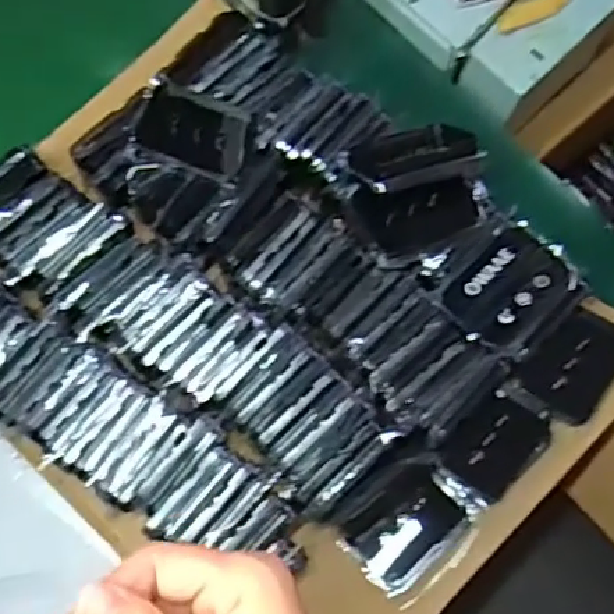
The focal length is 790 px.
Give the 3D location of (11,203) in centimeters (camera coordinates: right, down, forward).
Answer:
(-21.9, -7.6, 59.1)

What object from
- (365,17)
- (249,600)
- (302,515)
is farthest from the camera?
(365,17)

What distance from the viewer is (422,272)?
0.59 m

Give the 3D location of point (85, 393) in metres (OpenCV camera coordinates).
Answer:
(-0.157, 0.061, 0.558)

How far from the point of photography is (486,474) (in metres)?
0.59

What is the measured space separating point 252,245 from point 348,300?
83 mm

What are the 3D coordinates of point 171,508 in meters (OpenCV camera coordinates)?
(-0.093, 0.138, 0.536)

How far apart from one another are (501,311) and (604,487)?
327 mm

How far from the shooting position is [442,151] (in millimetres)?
573

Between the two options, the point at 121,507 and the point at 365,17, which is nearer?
the point at 121,507

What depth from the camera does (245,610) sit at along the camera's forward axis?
29.1 centimetres

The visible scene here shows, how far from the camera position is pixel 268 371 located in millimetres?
575

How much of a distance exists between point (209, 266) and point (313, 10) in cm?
29.8

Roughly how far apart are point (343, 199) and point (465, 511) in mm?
248

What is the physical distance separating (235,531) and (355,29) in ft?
1.55

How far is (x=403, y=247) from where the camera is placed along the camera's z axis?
0.59 metres

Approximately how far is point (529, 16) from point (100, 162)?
396mm

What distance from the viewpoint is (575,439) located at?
596 mm

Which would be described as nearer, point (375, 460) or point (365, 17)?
point (375, 460)

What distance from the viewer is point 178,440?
0.55 meters

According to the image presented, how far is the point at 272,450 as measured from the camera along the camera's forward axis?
555 mm

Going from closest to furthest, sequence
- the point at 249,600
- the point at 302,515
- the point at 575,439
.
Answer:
the point at 249,600
the point at 302,515
the point at 575,439
